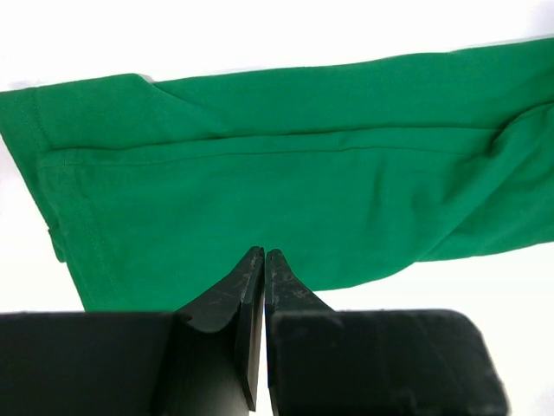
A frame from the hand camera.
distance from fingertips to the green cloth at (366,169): 11.5 centimeters
